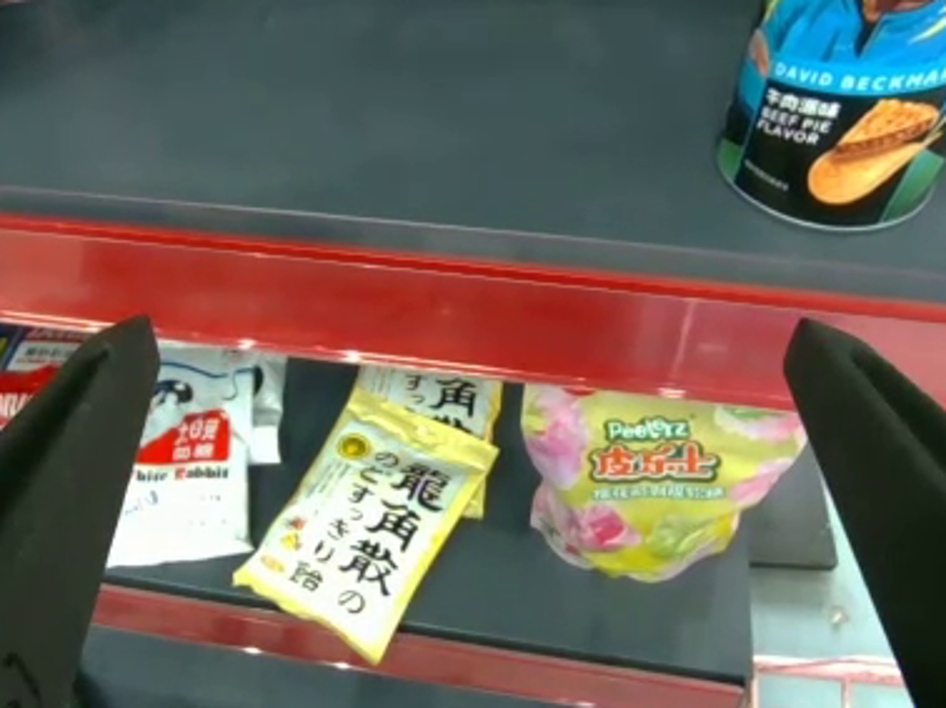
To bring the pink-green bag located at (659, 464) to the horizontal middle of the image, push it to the left.
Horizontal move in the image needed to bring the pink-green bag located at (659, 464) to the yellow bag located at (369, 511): left.
